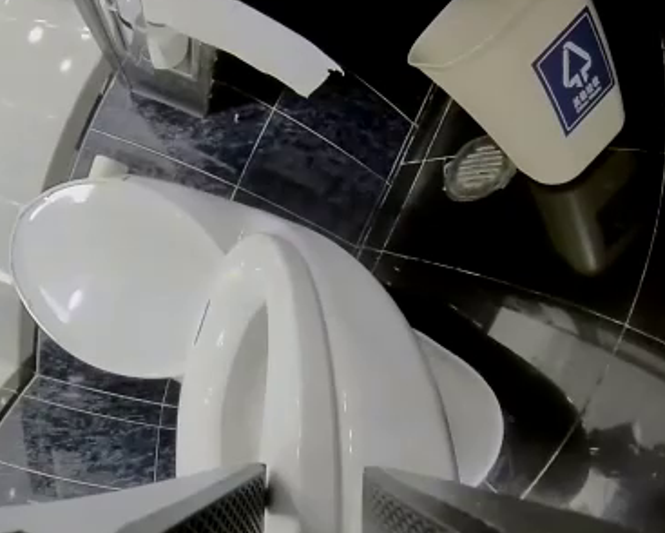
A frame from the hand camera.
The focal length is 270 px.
Query: is point (203,321) nearer to camera compared to point (379,240)
(yes/no)
Result: yes
Query: how about point (530,347), is it farther than 0.6 m from the camera
(yes/no)
Result: no
Query: How far back from the lens is point (104,107) in m?
Result: 0.520 m
Query: Work out how far point (267,98) is from the camera's viewpoint. (Unit: m)
Result: 0.690 m
